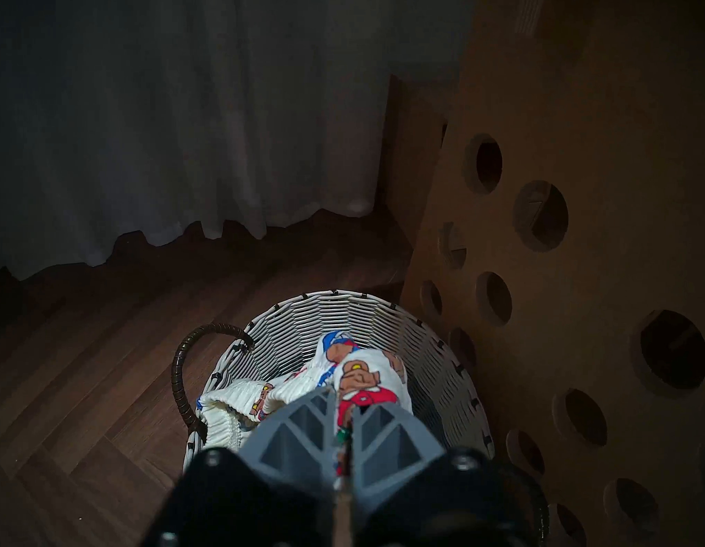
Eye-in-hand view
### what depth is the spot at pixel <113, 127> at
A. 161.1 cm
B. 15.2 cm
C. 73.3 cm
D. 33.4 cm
C. 73.3 cm

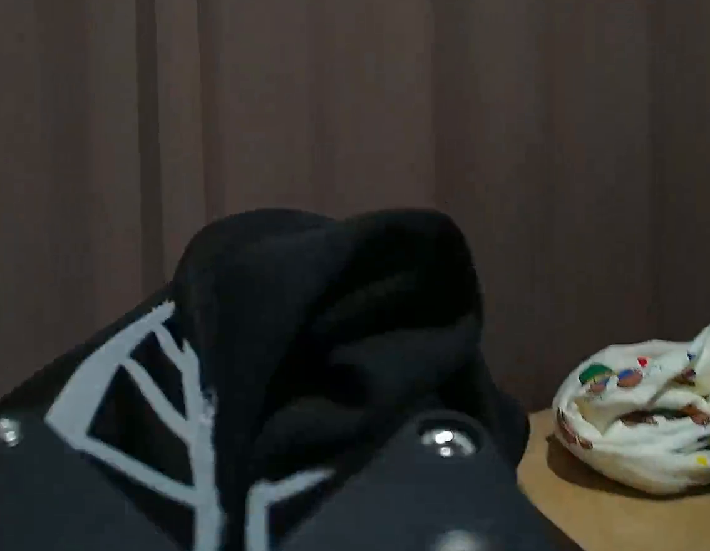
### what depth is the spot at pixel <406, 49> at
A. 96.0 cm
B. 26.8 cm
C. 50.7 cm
A. 96.0 cm

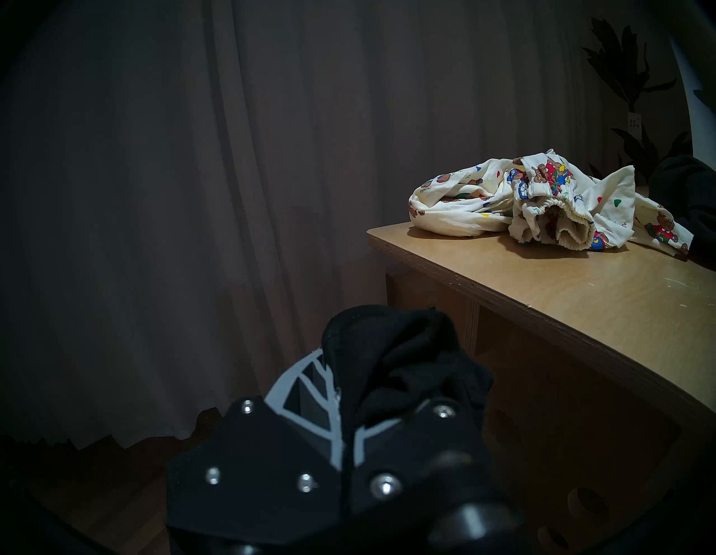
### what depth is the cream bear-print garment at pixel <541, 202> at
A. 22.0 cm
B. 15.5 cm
A. 22.0 cm

